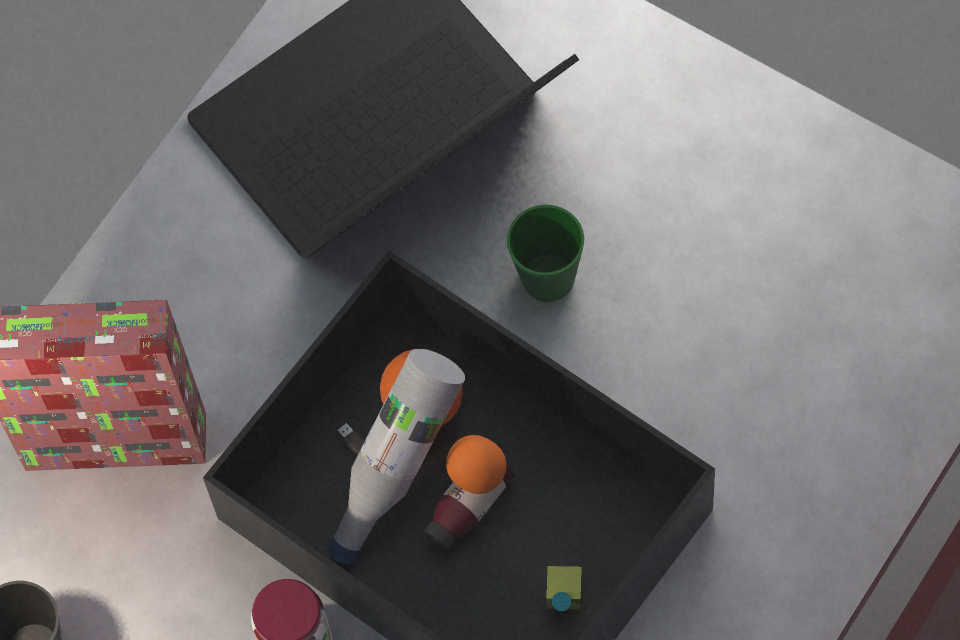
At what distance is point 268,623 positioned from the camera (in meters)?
3.117

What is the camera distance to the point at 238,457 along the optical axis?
10.507 feet

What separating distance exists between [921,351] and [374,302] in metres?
0.561

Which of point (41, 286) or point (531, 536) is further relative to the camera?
point (41, 286)

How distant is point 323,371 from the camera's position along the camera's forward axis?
128.91 inches

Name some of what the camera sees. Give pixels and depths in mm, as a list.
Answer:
- laptop (360, 111): 3436 mm
- box (98, 387): 3104 mm

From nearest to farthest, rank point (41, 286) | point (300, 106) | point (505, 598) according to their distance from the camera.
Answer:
1. point (505, 598)
2. point (300, 106)
3. point (41, 286)

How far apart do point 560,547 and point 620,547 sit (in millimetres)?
60

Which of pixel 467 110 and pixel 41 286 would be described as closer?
pixel 467 110

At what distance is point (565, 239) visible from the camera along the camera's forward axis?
333.0 cm

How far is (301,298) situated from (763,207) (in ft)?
1.612

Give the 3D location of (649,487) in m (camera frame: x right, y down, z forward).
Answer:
(0.171, 0.169, 3.264)

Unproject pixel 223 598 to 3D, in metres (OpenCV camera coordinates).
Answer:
(-0.257, 0.279, 3.243)

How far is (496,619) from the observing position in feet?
10.557

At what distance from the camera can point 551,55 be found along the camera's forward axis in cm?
346.5

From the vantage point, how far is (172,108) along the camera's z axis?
4.440m

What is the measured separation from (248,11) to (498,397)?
1.331 meters

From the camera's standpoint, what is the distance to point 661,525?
3.248 metres
